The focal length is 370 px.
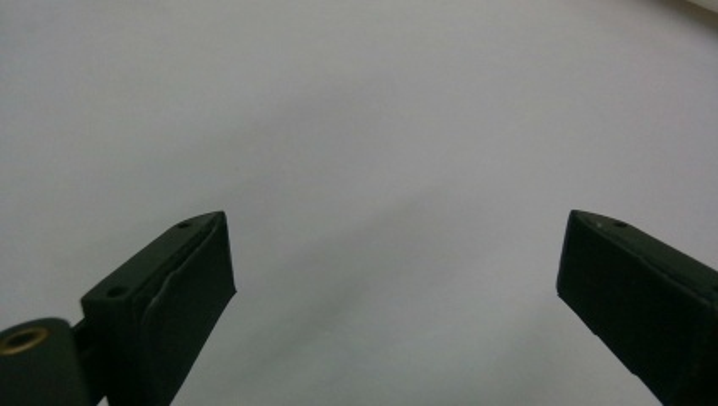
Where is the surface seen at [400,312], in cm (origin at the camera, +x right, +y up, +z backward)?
(1.8, -4.7, -15.8)

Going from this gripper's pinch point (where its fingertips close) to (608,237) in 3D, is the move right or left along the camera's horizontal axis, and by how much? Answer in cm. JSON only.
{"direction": "right", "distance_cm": 4.4}

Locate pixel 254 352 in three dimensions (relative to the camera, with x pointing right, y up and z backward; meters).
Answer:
(-0.041, -0.059, -0.145)

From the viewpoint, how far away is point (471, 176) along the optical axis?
192 mm

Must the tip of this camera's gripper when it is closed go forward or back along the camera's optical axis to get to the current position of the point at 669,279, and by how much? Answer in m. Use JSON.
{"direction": "back", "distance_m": 0.048}

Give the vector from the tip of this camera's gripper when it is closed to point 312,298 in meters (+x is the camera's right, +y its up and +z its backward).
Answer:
(-0.030, -0.033, -0.043)

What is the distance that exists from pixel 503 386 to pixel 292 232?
111 mm

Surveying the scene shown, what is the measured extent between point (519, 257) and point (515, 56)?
5.43 inches

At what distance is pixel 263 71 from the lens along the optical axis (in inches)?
8.28

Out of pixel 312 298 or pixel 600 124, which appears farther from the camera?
pixel 600 124

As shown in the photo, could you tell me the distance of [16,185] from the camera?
0.167 m

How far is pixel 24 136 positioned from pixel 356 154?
162 millimetres

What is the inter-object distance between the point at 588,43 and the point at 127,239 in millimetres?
301

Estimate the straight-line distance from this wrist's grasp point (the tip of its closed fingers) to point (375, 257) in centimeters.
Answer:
5.7

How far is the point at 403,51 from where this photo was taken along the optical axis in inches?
8.99

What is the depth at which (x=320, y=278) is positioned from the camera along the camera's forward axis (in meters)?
0.161

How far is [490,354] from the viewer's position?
154mm

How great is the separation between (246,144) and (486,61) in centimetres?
15.7

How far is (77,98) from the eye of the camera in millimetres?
190

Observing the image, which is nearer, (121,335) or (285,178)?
(121,335)

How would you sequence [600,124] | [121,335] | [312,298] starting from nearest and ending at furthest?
[121,335], [312,298], [600,124]

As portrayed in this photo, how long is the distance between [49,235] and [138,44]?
0.388 feet

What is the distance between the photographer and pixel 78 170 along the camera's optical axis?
0.567 ft

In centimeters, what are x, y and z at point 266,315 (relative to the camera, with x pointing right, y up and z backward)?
(-3.8, -4.7, -15.2)

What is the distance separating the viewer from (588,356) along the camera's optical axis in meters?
0.157

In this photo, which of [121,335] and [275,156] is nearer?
[121,335]

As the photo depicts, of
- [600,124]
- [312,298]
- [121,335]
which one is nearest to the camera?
[121,335]
